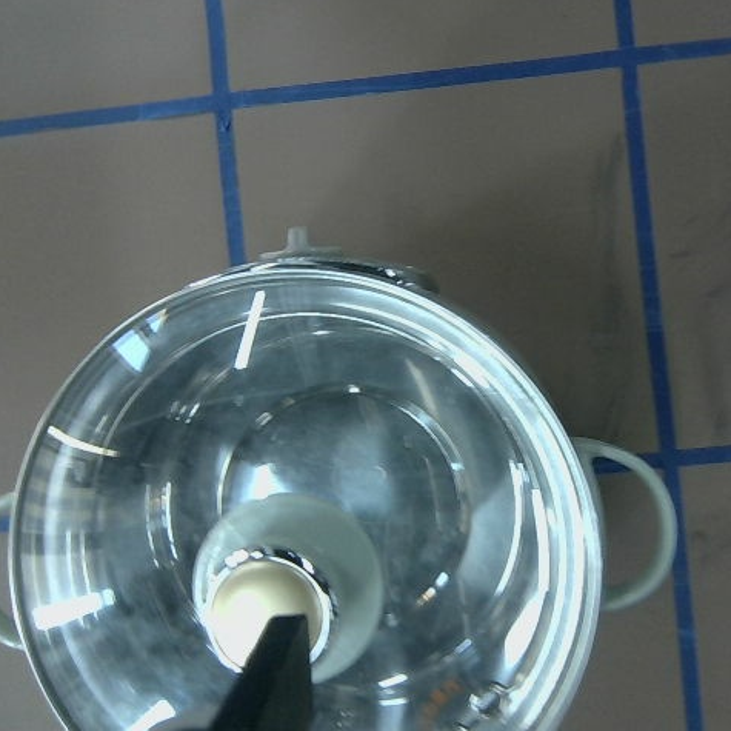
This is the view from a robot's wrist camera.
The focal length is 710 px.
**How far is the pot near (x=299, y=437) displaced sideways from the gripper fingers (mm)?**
My estimate is 99 mm to the left.

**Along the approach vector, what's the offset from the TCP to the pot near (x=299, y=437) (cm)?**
Around 20.3 cm forward.

